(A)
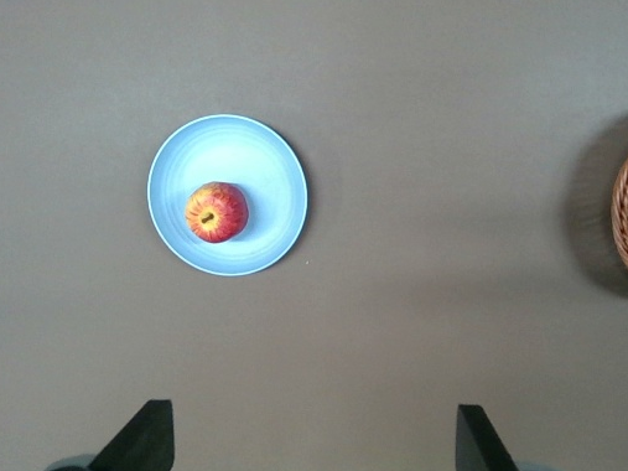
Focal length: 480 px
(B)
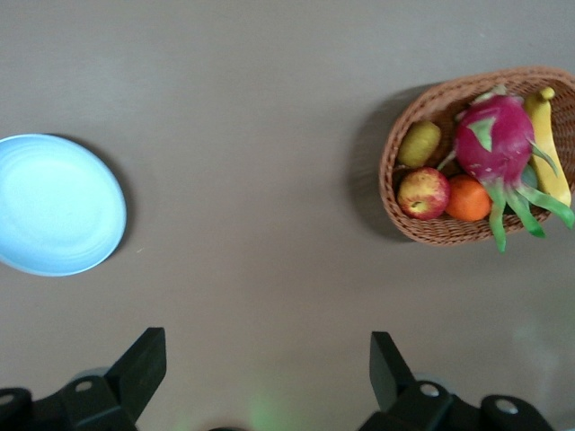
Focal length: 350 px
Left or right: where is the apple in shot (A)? left
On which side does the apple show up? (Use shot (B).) right
